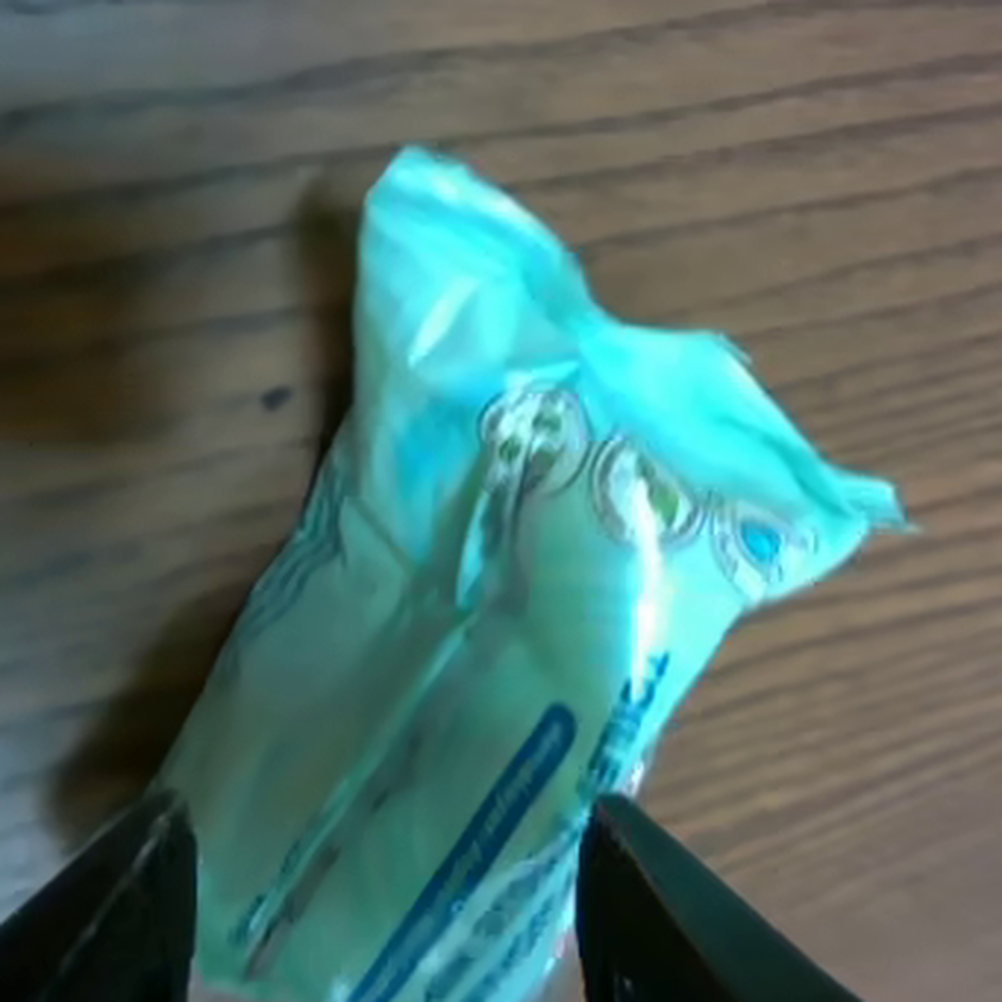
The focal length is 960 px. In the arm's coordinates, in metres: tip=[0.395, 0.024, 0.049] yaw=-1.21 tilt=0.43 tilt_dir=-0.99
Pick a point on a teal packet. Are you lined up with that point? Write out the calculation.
Teal packet: at (477, 618)
Going straight down, the gripper lands at: (267, 670)
Offset right in the image ≈ 0.019 m
Offset up in the image ≈ 0.014 m
Image right, in the arm's axes = (cos(yaw), sin(yaw)) = (cos(-1.21), sin(-1.21)) = (0.353, -0.936)
Image up, in the arm's axes = (-sin(yaw), cos(yaw)) = (0.936, 0.353)
Move = offset right × image right + offset up × image up = 0.019 × (0.353, -0.936) + 0.014 × (0.936, 0.353) = (0.020, -0.013) m
New position = tip + move = (0.395, 0.024) + (0.020, -0.013) = (0.415, 0.011) m
Length of the move = √(0.020² + (-0.013)²) = 0.024 m
Lined up (within 0.02 m)? 0.024 ≥ 0.02, so no
